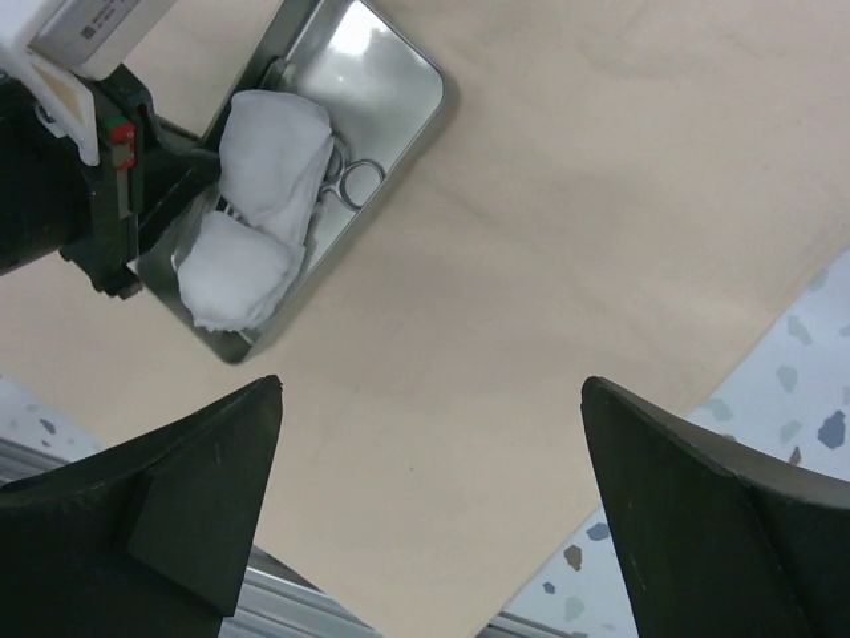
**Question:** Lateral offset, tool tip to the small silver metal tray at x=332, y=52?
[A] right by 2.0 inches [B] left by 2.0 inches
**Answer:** B

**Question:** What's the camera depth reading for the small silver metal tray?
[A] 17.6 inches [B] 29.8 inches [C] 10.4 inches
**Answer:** C

